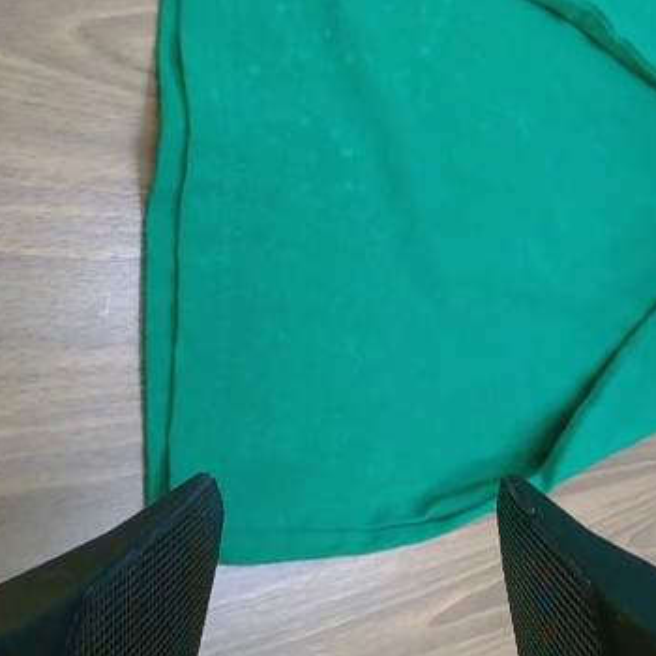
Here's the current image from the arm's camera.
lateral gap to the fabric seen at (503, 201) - right 59 mm
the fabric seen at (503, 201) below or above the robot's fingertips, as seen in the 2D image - above
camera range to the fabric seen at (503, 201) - 325 mm
